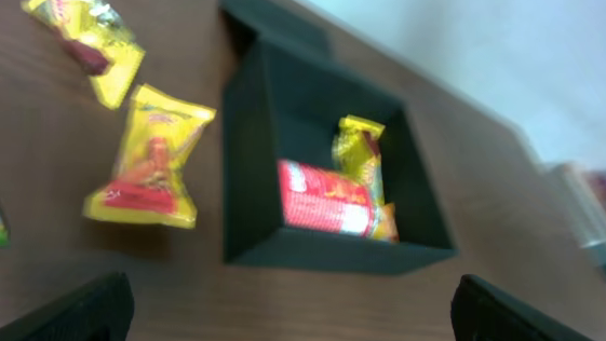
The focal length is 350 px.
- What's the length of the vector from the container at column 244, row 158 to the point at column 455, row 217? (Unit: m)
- about 0.385 m
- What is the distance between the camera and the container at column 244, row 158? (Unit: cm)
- about 27.7 cm
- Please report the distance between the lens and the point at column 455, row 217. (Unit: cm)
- about 53.4 cm
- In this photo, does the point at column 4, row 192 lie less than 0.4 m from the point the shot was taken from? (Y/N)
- Y
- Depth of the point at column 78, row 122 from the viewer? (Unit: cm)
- about 25.0 cm
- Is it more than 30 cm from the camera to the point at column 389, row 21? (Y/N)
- Y
